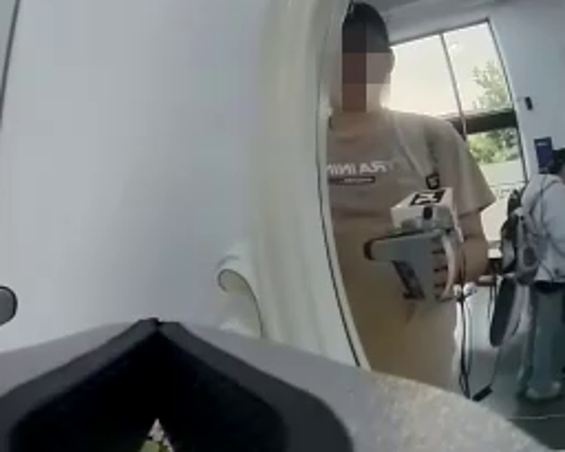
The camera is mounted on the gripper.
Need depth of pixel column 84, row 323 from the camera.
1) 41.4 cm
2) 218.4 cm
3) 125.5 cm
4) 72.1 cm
1

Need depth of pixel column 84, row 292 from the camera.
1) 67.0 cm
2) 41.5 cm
2

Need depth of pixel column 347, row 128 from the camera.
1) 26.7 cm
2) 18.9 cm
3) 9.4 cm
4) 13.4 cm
1

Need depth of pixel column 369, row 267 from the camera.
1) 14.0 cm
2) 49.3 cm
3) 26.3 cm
3

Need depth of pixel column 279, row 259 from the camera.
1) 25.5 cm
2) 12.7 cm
1

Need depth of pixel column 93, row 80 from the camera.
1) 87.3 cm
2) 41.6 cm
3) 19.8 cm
2

